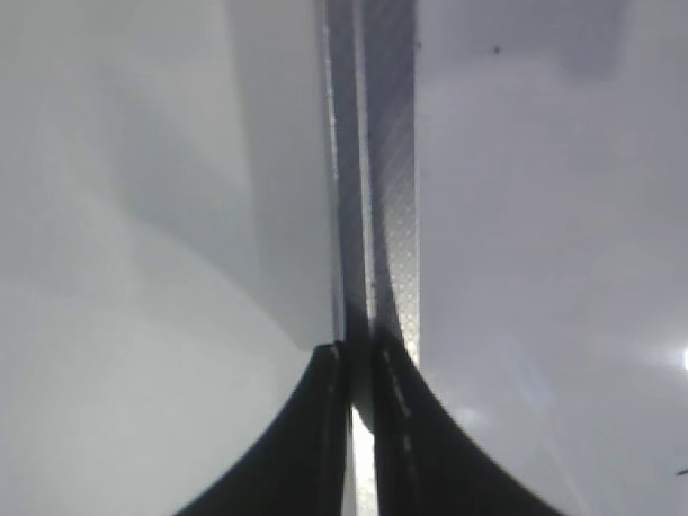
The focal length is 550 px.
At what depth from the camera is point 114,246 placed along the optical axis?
0.494 feet

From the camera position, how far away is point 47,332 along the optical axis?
158 millimetres

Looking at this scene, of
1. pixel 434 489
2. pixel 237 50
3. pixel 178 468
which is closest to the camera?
pixel 434 489

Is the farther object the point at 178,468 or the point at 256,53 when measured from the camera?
the point at 178,468

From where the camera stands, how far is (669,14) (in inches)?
5.45

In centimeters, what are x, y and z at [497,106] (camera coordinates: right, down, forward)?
(4.0, -4.0, 14.4)

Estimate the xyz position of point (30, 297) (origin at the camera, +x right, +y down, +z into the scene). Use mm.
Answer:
(-85, 11, 154)

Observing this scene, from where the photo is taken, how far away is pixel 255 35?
0.133 metres

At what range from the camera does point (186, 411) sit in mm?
174

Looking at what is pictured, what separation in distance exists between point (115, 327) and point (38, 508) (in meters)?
0.072

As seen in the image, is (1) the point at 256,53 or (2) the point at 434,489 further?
(1) the point at 256,53

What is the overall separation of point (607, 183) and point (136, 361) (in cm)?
14.5

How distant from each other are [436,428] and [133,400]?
0.116 metres

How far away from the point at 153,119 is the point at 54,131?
0.024 m

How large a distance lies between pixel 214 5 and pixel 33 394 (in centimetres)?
12.2

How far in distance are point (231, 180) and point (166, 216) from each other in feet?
0.066

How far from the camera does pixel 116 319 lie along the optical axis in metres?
0.159

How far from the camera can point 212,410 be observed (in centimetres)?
17.5

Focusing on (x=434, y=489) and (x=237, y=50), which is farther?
(x=237, y=50)

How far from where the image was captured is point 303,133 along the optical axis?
0.143 metres

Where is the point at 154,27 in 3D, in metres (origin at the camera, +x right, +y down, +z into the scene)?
(-0.045, -0.054, 0.131)

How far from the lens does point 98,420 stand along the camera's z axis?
17.2cm

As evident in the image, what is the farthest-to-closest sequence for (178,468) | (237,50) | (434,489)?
(178,468)
(237,50)
(434,489)
